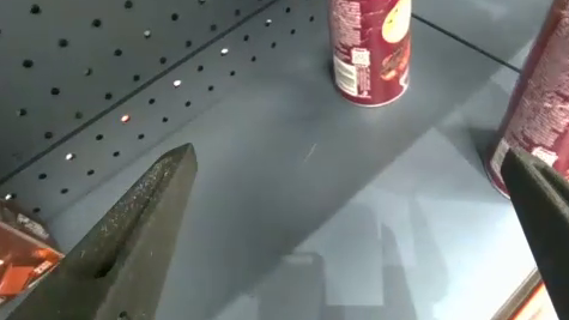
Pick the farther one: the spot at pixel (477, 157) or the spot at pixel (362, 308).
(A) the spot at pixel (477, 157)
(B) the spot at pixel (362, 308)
A
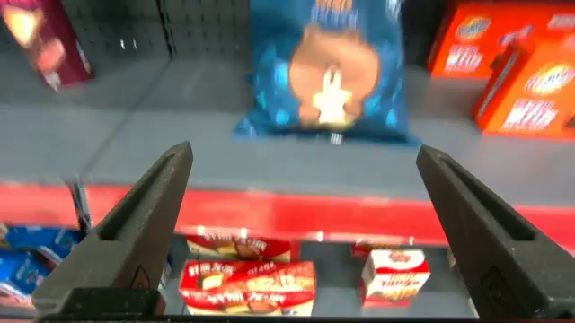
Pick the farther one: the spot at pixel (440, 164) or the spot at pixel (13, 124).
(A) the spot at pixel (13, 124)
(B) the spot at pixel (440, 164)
A
